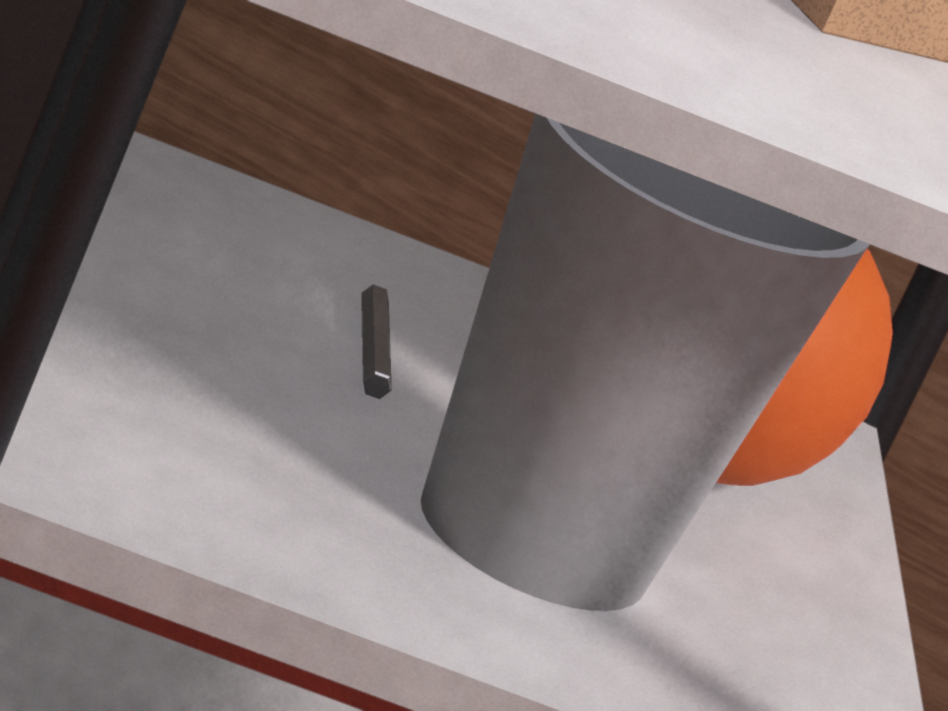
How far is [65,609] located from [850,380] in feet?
0.86

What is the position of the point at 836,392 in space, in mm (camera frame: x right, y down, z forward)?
(90, 9, 1046)

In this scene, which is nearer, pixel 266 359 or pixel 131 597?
pixel 131 597

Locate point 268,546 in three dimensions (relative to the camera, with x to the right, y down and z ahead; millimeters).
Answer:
(-46, 43, 950)

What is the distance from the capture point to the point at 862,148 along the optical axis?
0.90 meters

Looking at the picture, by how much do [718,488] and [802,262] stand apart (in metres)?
0.15

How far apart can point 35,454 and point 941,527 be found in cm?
272.6

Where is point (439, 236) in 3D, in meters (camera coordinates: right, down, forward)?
(-0.030, -0.105, 3.724)

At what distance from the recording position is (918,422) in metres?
3.61

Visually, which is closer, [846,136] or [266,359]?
[846,136]

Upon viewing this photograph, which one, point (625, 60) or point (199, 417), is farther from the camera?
point (199, 417)

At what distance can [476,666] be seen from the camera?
938mm

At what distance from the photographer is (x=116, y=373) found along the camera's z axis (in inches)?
39.33

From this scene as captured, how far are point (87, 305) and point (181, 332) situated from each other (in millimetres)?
24

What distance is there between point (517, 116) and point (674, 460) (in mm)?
2715

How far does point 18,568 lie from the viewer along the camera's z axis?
11.936 feet

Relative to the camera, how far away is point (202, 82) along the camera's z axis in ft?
12.37

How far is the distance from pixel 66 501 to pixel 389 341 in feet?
0.52

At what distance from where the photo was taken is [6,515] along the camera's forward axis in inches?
36.18

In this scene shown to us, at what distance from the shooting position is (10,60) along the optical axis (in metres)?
3.27

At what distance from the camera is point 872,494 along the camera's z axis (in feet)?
3.67
